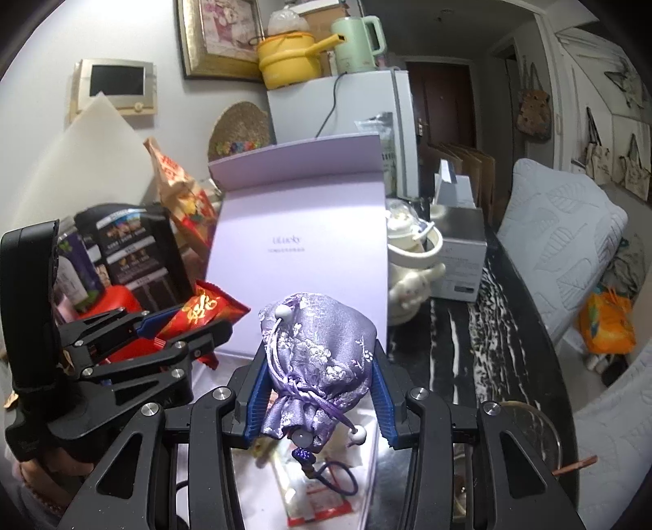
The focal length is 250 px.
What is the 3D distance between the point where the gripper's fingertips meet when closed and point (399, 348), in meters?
0.218

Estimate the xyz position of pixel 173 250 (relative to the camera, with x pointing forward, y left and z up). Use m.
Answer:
(0.306, 0.204, 0.038)

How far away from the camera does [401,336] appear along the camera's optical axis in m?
0.328

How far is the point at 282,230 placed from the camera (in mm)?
291

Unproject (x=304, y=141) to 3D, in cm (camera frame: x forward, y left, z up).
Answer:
(25.9, 1.9, 15.7)

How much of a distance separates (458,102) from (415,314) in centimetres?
369.7

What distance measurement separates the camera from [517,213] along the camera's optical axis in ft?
1.715

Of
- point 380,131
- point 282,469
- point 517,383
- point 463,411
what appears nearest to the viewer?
point 463,411

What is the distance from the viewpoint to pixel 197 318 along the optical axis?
0.162 meters

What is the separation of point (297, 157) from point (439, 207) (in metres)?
0.193

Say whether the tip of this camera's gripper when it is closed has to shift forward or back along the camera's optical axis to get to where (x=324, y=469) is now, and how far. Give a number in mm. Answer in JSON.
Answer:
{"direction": "forward", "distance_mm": 57}

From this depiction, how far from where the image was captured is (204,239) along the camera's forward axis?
0.313 m

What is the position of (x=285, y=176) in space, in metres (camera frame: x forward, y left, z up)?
(0.307, 0.046, 0.133)

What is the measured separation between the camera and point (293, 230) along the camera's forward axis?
28.7cm

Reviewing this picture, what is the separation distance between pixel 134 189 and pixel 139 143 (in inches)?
4.39

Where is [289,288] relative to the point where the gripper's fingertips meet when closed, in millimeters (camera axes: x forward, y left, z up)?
(139, 35, 25)

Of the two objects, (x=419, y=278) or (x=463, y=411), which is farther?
(x=419, y=278)

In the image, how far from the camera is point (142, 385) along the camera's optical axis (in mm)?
93

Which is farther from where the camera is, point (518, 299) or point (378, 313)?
point (518, 299)

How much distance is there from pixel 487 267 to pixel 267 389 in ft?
1.599

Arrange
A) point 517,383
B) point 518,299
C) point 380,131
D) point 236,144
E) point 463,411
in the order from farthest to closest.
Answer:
point 236,144 > point 380,131 > point 518,299 > point 517,383 > point 463,411

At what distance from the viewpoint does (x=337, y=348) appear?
0.326 ft

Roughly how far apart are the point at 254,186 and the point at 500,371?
0.412m

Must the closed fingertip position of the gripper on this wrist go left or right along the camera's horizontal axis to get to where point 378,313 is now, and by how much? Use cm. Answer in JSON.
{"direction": "right", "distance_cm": 5.5}

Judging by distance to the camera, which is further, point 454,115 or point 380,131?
point 454,115

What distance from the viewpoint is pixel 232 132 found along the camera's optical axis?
0.484m

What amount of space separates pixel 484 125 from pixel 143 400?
3823 millimetres
